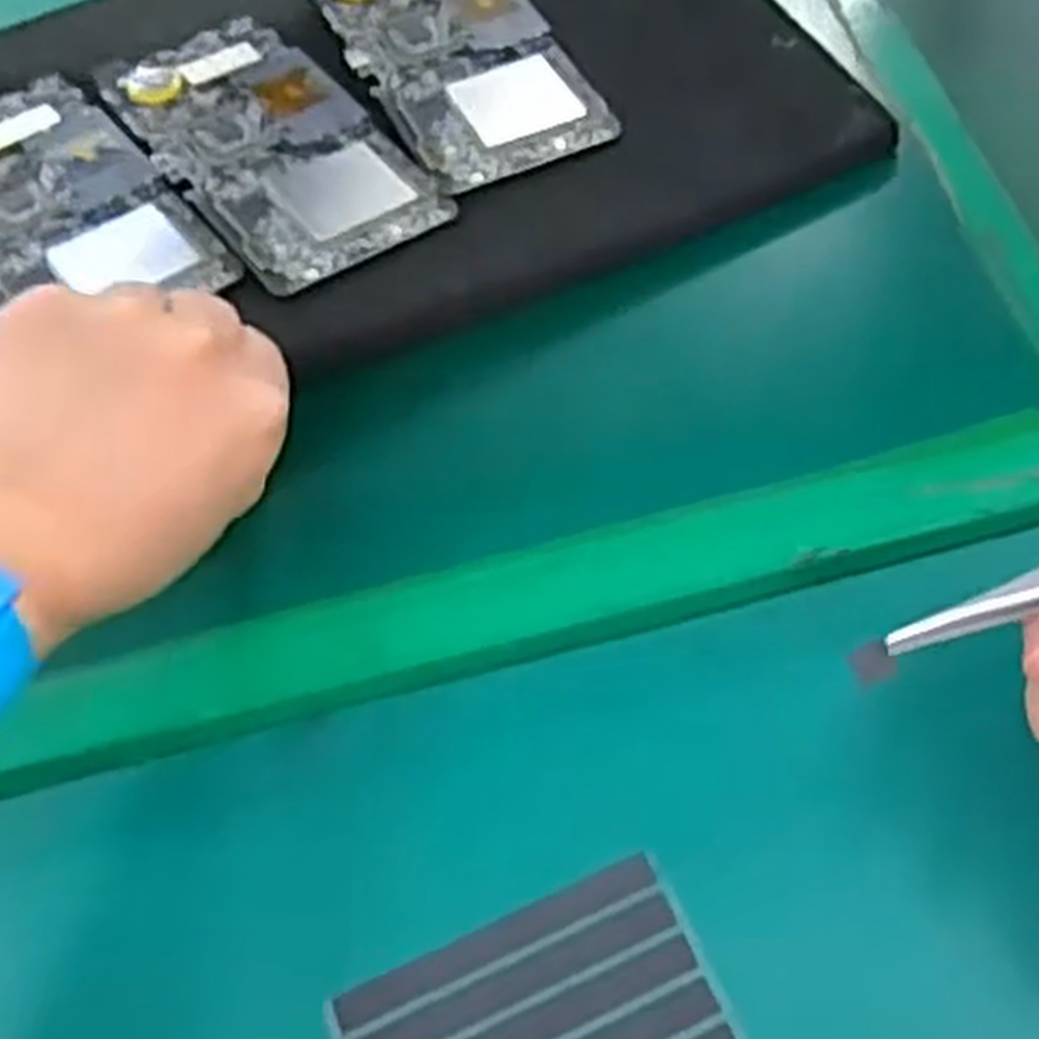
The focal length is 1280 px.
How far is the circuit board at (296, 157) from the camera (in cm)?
47.3
